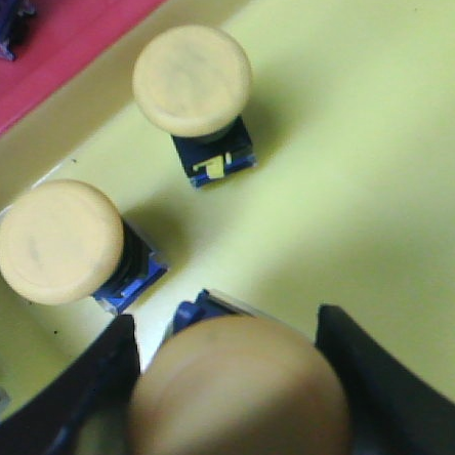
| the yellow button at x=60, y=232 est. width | 3.8 centimetres |
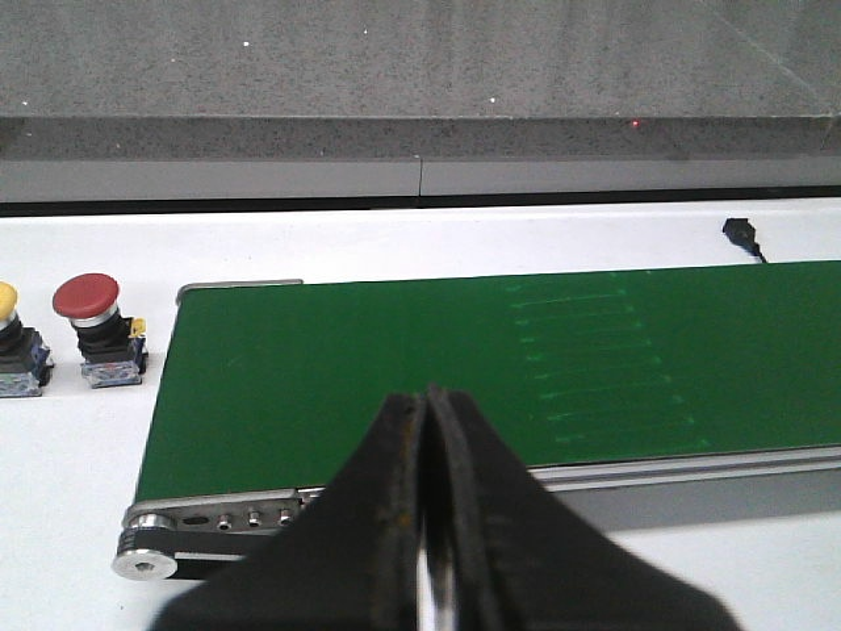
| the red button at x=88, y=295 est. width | 3.7 centimetres |
